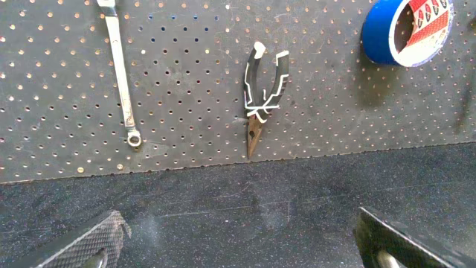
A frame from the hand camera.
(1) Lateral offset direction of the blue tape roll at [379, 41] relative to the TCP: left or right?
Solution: right
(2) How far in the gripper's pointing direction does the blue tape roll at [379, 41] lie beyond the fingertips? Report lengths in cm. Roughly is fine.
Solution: 27
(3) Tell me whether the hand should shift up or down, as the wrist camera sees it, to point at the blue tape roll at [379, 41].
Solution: up
